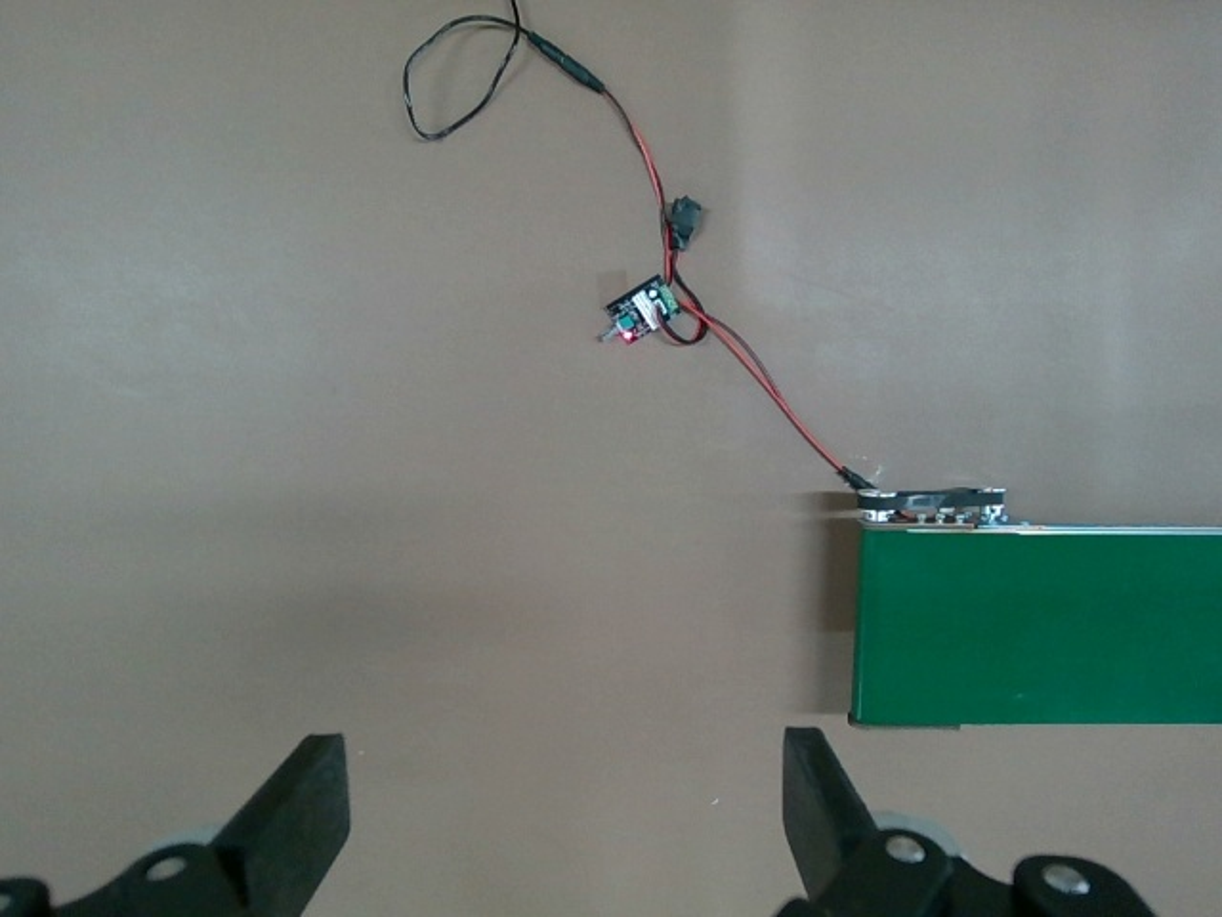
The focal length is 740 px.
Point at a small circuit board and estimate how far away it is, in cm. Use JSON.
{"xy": [638, 314], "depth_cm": 57.9}
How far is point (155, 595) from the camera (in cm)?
60.7
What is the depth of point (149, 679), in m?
0.615
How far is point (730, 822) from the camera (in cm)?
63.7
